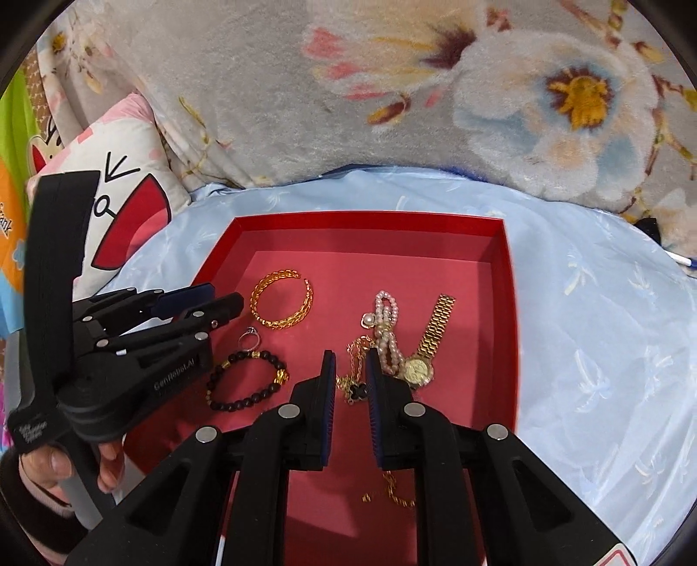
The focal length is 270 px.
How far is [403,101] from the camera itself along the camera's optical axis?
0.699 ft

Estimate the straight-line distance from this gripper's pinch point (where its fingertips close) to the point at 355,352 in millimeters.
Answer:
61

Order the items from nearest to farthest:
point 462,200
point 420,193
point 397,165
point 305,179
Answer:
point 462,200 → point 420,193 → point 397,165 → point 305,179

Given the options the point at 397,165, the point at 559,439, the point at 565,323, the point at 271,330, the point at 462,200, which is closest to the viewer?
the point at 559,439

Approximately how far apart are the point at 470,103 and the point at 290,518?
36.3 centimetres

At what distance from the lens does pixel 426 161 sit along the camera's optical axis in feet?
0.899

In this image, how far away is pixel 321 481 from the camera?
143 mm

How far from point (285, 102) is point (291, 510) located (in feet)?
1.267

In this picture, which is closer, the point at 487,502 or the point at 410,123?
the point at 487,502

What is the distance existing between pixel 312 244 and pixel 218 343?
0.125 m

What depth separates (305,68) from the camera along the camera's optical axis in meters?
0.203

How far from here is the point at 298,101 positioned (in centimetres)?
24.7

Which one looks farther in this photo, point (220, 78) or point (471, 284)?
point (220, 78)

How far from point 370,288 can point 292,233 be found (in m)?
0.090

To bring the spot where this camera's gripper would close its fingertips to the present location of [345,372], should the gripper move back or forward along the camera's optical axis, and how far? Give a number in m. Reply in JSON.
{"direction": "forward", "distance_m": 0.053}

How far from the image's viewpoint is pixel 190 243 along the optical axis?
1.052 feet

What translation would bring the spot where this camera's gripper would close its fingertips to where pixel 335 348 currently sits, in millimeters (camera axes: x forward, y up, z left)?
(66, -4, 12)

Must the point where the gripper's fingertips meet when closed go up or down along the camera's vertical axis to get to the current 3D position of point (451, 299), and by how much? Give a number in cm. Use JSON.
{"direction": "up", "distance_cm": 3.2}

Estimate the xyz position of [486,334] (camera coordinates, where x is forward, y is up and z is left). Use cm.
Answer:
(17.2, -2.9, -9.6)

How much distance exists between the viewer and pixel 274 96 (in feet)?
0.808

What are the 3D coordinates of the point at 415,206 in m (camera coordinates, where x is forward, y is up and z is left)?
(0.245, 0.083, -0.063)

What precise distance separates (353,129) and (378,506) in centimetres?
34.6

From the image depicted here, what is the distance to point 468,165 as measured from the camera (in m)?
0.254

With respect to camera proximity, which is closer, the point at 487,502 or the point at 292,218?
the point at 487,502

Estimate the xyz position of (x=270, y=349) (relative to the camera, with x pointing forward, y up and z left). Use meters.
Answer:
(0.205, -0.045, 0.063)

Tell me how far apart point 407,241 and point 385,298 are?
5.1 centimetres

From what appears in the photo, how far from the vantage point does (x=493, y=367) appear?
0.158 m
